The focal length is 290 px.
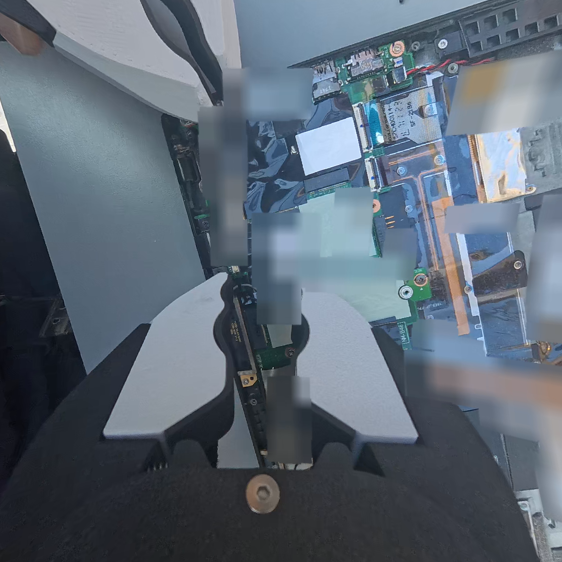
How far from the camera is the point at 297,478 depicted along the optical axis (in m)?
0.050

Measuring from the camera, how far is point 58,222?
16.5cm

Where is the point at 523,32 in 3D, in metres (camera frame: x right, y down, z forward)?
(0.110, -0.113, 0.144)

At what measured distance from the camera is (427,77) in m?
0.146

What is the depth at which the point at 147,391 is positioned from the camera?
0.068m

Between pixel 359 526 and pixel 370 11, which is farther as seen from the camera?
pixel 370 11

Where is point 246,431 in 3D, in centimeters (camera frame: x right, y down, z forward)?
(-2.2, 9.3, 17.1)

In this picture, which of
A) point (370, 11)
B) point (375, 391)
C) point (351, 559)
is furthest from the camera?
point (370, 11)

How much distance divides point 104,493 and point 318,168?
0.145 m

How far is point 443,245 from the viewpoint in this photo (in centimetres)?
15.2

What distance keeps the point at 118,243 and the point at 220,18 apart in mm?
121

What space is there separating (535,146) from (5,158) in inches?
16.39

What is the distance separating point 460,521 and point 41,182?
23.0 cm

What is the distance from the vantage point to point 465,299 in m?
0.153

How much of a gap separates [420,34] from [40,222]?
0.225 m

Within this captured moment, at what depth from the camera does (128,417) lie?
0.202 ft

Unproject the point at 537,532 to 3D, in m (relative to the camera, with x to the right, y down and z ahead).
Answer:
(0.141, 0.139, 0.161)

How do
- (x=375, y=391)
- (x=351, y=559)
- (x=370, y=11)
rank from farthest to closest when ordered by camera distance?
1. (x=370, y=11)
2. (x=375, y=391)
3. (x=351, y=559)

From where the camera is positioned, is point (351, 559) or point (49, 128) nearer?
point (351, 559)

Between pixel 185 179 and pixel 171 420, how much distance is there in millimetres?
126

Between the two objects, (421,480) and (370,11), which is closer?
(421,480)

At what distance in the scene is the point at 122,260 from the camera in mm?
166

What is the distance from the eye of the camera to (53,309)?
21.0 centimetres
